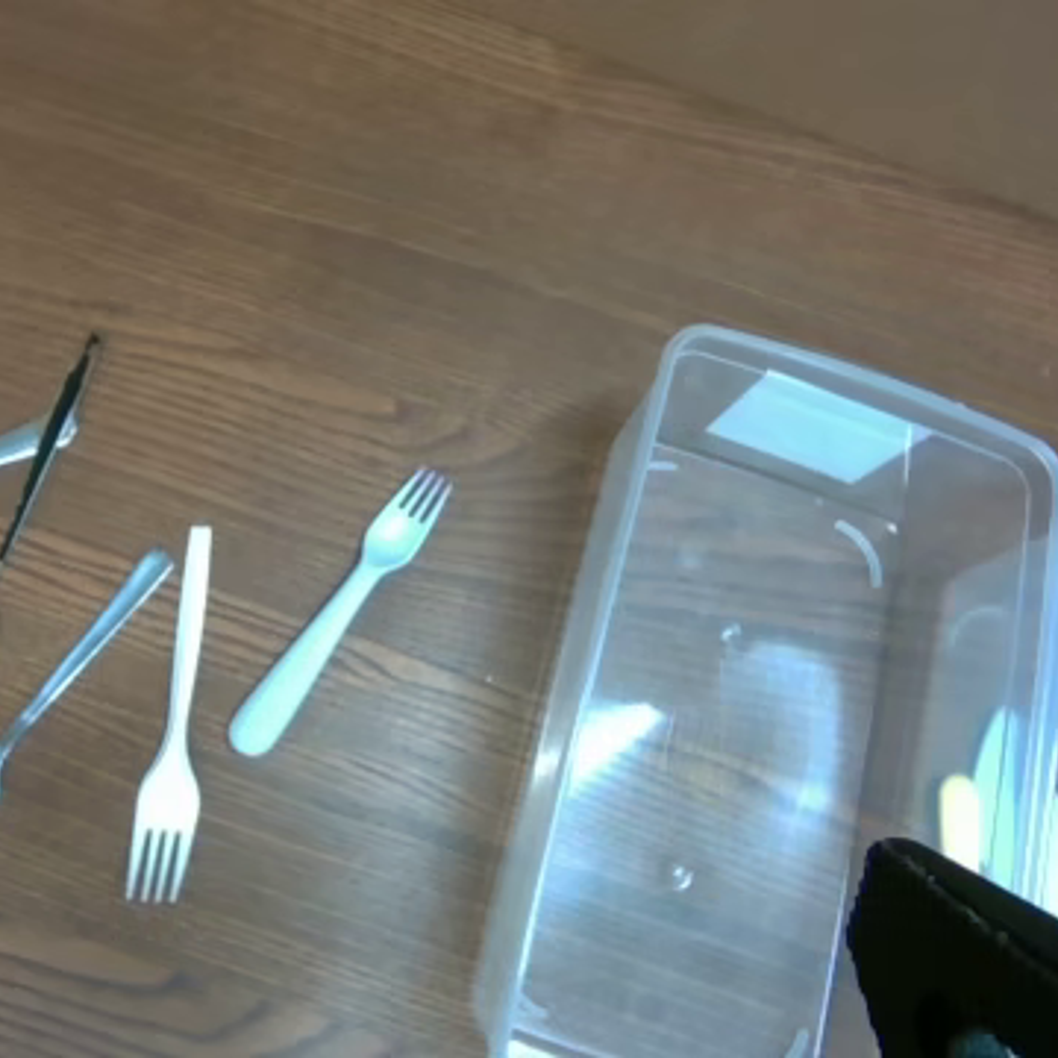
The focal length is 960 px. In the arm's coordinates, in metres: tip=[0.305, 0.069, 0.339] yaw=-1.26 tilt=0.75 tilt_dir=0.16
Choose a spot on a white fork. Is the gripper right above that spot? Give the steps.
White fork: at (171, 792)
Going straight down, the gripper lands at: (282, 826)
Gap right in the picture: about -0.049 m
Gap up in the picture: about 0.014 m
Picture right, in the arm's axes = (cos(yaw), sin(yaw)) = (cos(-1.26), sin(-1.26)) = (0.306, -0.952)
Picture up, in the arm's axes = (-sin(yaw), cos(yaw)) = (0.952, 0.306)
Move = gap right * picture right + gap up * picture up = -0.049 * (0.306, -0.952) + 0.014 * (0.952, 0.306) = (-0.002, 0.051) m
Goal = tip + move = (0.305, 0.069) + (-0.002, 0.051) = (0.303, 0.120) m
Distance to move = sqrt((-0.002)^2 + 0.051^2) = 0.051 m
Lined up (within 0.02 m)? 0.051 >= 0.02, so no
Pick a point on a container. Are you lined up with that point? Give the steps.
Container: at (797, 671)
Going straight down, the gripper lands at: (282, 826)
Gap right in the picture: about 0.252 m
Gap up in the picture: about 0.075 m
Picture right, in the arm's axes = (cos(yaw), sin(yaw)) = (cos(-1.26), sin(-1.26)) = (0.306, -0.952)
Picture up, in the arm's axes = (-sin(yaw), cos(yaw)) = (0.952, 0.306)
Move = gap right * picture right + gap up * picture up = 0.252 * (0.306, -0.952) + 0.075 * (0.952, 0.306) = (0.149, -0.217) m
Goal = tip + move = (0.305, 0.069) + (0.149, -0.217) = (0.454, -0.148) m
Distance to move = sqrt(0.149^2 + (-0.217)^2) = 0.263 m
Lined up (within 0.02 m)? 0.263 >= 0.02, so no
